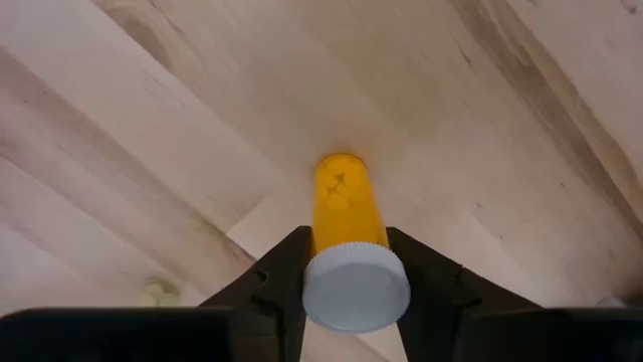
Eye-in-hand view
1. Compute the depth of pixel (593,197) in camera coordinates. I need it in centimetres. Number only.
11.5
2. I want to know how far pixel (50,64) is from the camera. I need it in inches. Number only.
5.0
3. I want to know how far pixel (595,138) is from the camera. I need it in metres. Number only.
0.105
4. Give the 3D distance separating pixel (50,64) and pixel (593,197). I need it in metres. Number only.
0.210
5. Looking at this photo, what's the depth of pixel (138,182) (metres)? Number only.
0.148
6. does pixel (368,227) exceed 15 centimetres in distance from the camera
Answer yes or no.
no
